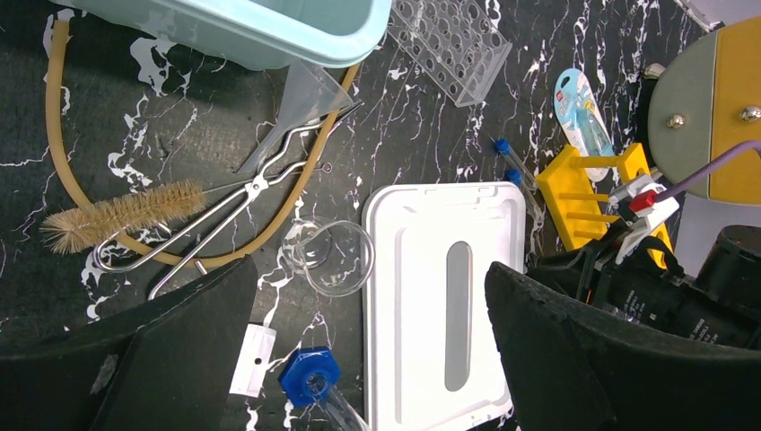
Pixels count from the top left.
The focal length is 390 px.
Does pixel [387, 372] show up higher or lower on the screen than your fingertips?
Lower

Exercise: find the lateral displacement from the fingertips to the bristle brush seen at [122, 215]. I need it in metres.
Left: 0.164 m

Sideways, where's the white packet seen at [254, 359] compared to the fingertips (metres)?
Left: 0.098 m

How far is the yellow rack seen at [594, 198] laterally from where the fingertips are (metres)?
Right: 0.265 m

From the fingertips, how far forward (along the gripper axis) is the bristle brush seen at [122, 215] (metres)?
0.083 m

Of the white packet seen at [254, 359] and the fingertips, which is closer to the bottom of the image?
The white packet seen at [254, 359]

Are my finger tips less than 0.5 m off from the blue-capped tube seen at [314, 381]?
Yes

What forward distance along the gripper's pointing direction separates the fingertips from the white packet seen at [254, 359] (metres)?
0.036 m

